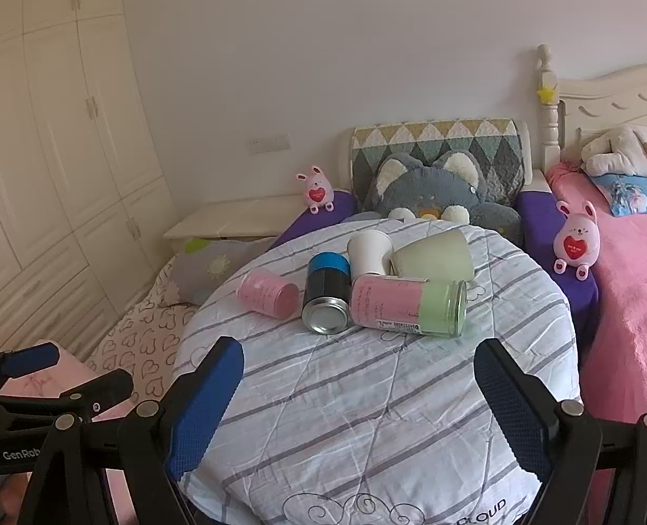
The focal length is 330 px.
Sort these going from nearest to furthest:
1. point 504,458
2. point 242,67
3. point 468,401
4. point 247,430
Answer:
1. point 504,458
2. point 468,401
3. point 247,430
4. point 242,67

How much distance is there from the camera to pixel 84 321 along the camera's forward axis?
1.504 meters

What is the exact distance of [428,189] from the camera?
1.014 metres

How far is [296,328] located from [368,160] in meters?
0.933

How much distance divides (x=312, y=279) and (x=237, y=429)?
0.215 meters

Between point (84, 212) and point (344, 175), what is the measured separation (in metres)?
1.488

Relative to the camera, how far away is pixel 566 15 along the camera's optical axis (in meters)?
0.699

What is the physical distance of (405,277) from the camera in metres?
0.379

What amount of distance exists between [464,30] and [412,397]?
129.3 centimetres

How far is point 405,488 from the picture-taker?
22.0 centimetres

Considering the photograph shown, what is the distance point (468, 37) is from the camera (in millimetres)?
948

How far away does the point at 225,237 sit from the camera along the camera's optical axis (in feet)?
4.992

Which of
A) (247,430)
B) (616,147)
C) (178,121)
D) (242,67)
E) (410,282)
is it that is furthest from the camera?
(178,121)

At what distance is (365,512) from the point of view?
0.216 m

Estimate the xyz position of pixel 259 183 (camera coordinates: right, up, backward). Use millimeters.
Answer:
(-359, 436, -1755)

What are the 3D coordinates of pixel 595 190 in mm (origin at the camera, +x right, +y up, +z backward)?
(938, 250, -824)

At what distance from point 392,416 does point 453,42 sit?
130.3 cm

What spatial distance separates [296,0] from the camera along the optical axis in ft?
3.680

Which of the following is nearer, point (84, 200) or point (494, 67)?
point (494, 67)

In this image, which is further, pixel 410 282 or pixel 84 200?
pixel 84 200

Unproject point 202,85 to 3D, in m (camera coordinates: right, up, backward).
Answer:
(-0.702, 0.978, -1.548)

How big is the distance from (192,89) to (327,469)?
193.4 centimetres

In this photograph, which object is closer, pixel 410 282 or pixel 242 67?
pixel 410 282
